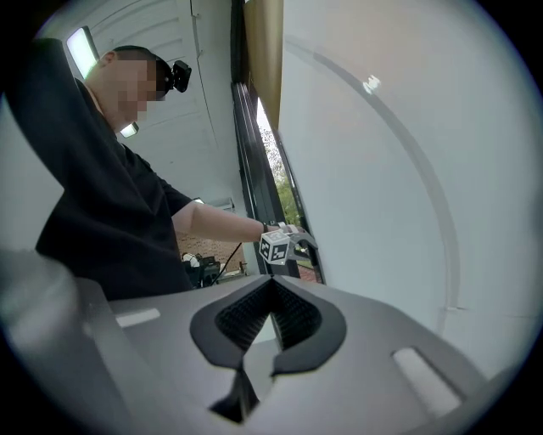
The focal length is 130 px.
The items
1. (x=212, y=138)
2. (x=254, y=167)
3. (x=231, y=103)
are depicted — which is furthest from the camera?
(x=212, y=138)

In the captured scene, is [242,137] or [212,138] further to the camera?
[212,138]

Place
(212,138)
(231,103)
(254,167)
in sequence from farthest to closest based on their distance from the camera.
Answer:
(212,138)
(231,103)
(254,167)

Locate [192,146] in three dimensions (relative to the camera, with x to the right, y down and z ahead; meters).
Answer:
(-1.143, -0.976, 1.524)

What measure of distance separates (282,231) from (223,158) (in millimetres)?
1935

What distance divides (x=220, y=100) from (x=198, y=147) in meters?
0.817

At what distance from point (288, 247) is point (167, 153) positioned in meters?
2.185

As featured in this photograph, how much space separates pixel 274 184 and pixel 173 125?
1576 millimetres

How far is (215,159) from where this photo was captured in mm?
1894

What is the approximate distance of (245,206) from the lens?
3.146 m

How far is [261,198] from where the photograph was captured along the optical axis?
57.2 cm

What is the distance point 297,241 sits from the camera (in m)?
0.391

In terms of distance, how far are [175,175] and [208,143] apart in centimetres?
106.5

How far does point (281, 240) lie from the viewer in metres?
0.348

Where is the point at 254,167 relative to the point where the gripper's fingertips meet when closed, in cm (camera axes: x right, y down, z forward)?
(-7.9, -28.3, 49.2)

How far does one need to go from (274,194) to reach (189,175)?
2.300 m

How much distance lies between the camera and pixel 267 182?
59.1cm

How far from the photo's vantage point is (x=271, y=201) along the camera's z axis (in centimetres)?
56.4

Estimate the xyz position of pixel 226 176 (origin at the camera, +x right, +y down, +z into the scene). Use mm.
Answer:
(-910, -776, 2423)

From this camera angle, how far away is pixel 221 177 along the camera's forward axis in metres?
2.454

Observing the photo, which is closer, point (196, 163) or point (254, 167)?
point (254, 167)

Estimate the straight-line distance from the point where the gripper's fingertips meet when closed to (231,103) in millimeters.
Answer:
1583

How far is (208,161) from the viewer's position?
6.284 ft

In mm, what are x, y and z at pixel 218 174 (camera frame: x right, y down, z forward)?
(-1049, -787, 2320)
